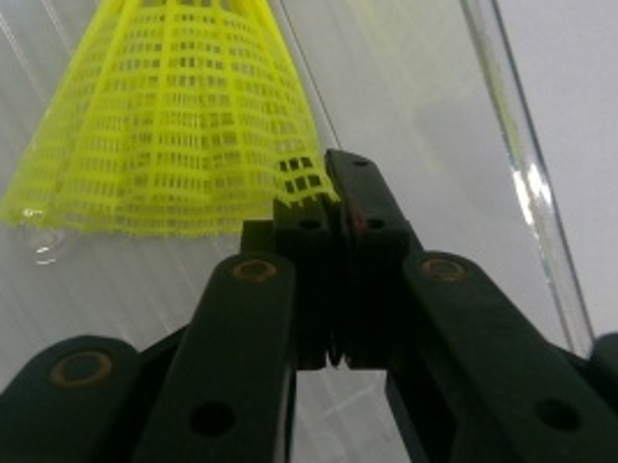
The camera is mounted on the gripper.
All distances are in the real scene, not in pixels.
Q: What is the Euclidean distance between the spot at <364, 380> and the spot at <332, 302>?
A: 2.8 inches
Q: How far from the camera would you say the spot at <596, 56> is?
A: 5.9 inches
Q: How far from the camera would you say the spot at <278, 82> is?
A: 3.9 inches
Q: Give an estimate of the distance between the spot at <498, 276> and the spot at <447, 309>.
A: 3.7 inches
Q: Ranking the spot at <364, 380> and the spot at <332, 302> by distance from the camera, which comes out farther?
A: The spot at <364, 380>
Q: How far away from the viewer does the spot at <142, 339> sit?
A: 5.1 inches
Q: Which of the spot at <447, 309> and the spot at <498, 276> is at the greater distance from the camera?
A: The spot at <498, 276>
